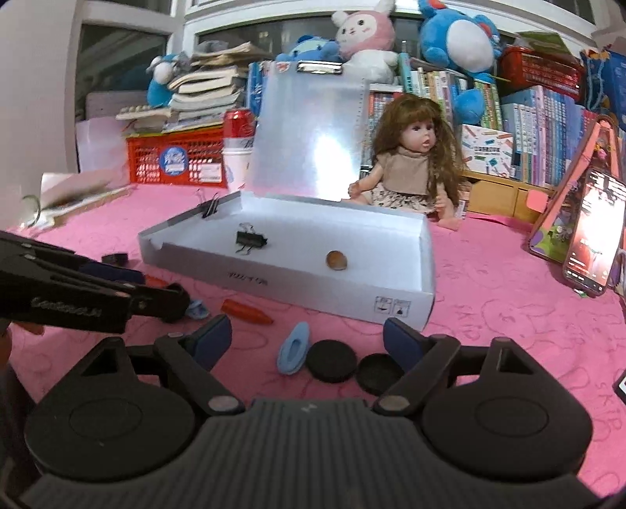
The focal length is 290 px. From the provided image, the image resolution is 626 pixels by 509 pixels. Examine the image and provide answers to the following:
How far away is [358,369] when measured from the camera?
0.17 m

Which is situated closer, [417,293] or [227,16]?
[417,293]

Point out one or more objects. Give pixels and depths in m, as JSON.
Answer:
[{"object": "brown nut", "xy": [337, 259], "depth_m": 0.299}, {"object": "small blue shoe", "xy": [294, 347], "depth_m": 0.185}, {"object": "black binder clip", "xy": [251, 240], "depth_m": 0.340}, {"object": "shallow white box", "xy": [297, 282], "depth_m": 0.233}]

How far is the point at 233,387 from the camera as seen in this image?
0.16 metres

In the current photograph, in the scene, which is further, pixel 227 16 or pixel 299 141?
pixel 227 16

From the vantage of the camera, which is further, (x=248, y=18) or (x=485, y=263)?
(x=248, y=18)

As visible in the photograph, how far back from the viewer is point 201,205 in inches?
15.48

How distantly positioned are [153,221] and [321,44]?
1.796ft

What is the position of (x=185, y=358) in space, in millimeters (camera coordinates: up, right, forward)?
(-31, -35, 74)

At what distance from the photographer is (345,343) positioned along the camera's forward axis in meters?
0.20

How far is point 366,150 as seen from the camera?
1.818 ft

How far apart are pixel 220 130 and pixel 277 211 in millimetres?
292

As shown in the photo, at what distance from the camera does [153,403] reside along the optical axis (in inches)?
2.00

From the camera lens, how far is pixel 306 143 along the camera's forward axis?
56.2cm

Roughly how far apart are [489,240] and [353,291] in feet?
1.10

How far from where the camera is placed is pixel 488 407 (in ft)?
0.16

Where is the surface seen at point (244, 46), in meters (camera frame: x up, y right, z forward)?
(0.448, -0.143, 0.520)

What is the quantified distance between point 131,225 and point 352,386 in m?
0.42
